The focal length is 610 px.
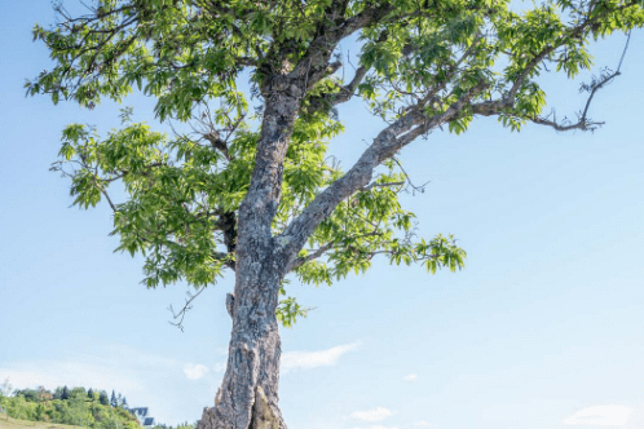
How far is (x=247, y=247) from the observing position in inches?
397

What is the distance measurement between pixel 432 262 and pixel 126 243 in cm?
592

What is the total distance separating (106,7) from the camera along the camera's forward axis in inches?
495

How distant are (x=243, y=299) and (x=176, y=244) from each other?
2.38 m

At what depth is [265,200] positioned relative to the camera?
10.4 metres

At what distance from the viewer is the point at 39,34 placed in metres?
12.5

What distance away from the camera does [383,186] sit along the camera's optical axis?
12784 mm

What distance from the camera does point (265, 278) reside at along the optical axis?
387 inches

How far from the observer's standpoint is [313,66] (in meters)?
11.9

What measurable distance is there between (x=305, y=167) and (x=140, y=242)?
3.48 metres

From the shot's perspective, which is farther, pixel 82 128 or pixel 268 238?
pixel 82 128

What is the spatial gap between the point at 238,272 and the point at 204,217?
6.99 ft

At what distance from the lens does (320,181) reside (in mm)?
11945

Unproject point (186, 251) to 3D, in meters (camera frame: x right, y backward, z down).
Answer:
(-2.53, -11.22, 0.69)

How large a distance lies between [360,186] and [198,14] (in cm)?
486

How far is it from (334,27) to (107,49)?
4.84 m

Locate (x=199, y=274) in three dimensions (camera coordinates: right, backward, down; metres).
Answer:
(-2.31, -11.32, 1.14)

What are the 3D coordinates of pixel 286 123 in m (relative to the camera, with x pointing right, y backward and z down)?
(-0.66, -11.26, -1.66)

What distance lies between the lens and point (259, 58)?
460 inches
